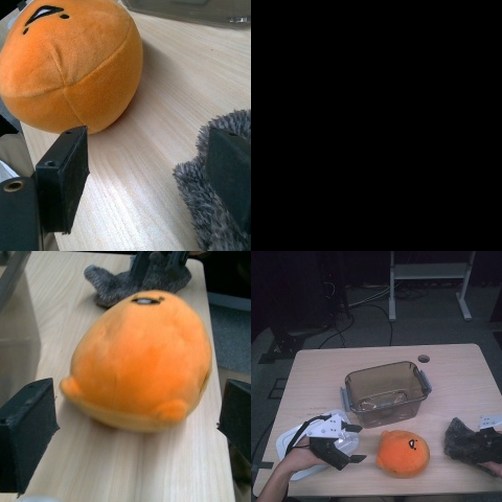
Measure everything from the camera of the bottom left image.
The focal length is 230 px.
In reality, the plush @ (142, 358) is 0.116 m wide.
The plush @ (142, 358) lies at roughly 0.171 m from the camera.
